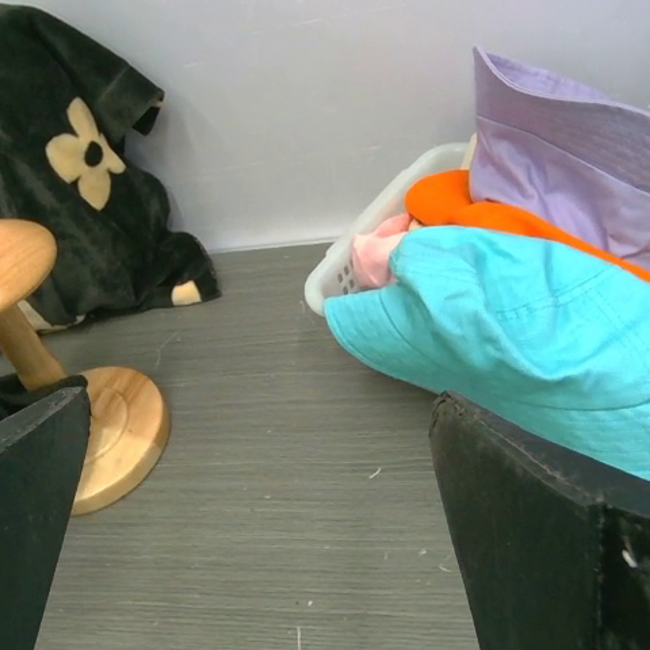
If the gripper must move toward the teal hat, should it shift left or right in this view? Right
In the camera image, if the gripper moves a little to the right, is it moving toward or away from the teal hat? Toward
